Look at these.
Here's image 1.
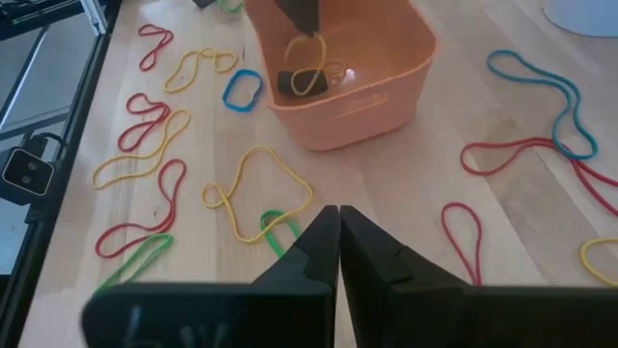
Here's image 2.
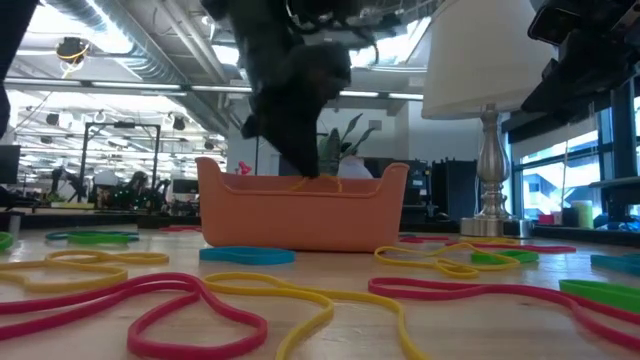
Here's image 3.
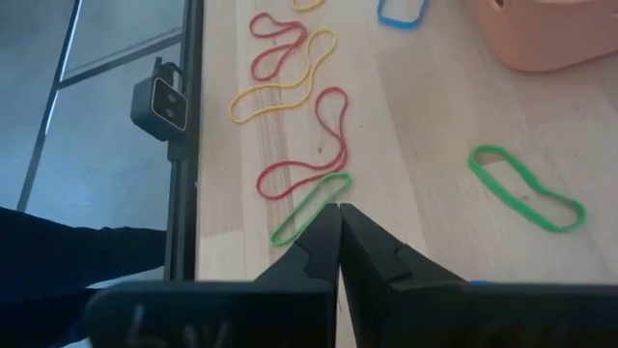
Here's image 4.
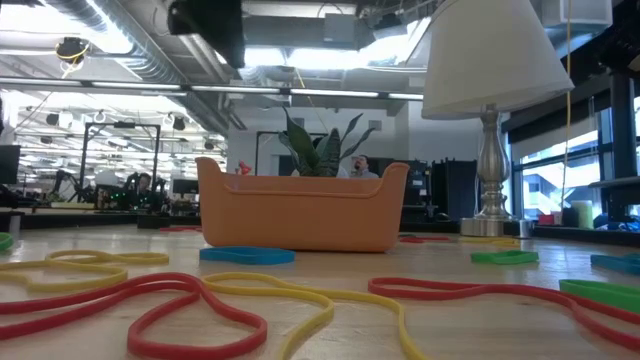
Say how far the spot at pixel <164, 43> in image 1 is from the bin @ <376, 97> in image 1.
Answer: 38.2 cm.
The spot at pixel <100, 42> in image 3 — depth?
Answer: 195.5 cm.
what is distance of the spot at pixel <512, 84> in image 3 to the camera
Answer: 24.0 cm.
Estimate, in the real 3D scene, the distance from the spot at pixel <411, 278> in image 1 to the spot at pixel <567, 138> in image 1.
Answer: 27.8 cm.
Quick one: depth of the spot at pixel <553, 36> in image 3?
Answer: 19.2 cm.
